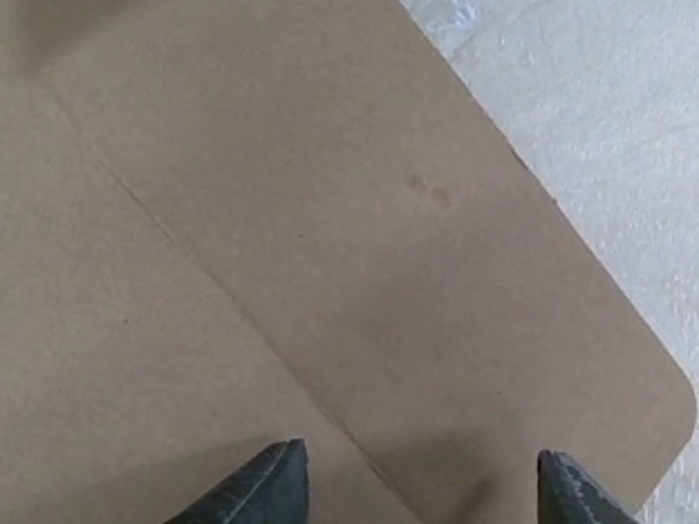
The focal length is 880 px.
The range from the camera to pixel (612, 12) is 21.4 centimeters.
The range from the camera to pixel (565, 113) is 20.0 centimeters.
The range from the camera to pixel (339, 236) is 16.7 centimeters.
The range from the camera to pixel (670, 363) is 19.2 centimeters.
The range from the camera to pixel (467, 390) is 16.9 centimeters.
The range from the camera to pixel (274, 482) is 12.8 centimeters.
